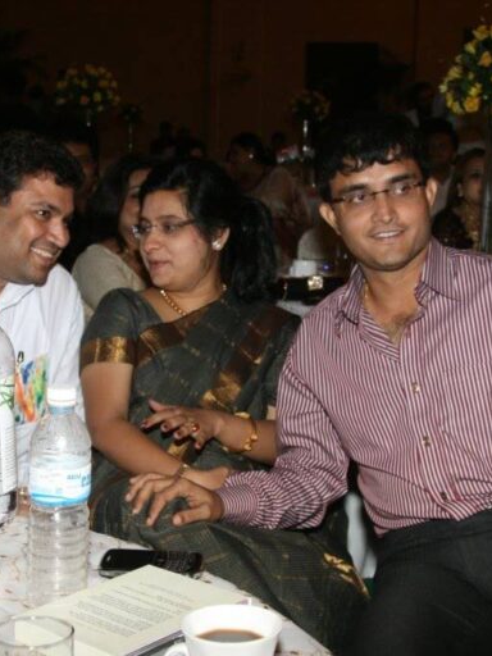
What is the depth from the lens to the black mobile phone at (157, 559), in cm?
130.2
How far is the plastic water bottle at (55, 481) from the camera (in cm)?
133.7
